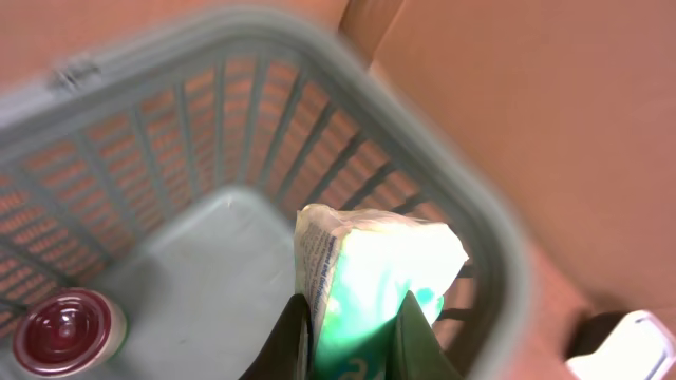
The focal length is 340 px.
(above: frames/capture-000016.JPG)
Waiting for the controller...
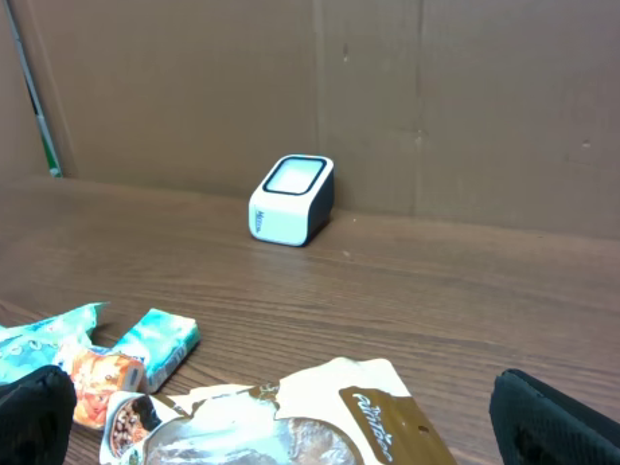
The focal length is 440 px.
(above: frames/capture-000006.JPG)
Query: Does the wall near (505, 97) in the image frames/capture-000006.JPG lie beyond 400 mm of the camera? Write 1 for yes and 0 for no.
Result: 1
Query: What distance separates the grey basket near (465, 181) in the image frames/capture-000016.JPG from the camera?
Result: 252 mm
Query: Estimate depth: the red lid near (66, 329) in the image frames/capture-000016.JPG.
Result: 275 mm
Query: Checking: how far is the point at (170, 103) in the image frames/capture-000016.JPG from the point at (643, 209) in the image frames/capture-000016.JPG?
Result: 626 mm
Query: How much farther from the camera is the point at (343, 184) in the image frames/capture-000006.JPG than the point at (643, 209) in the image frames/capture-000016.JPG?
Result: 177 mm
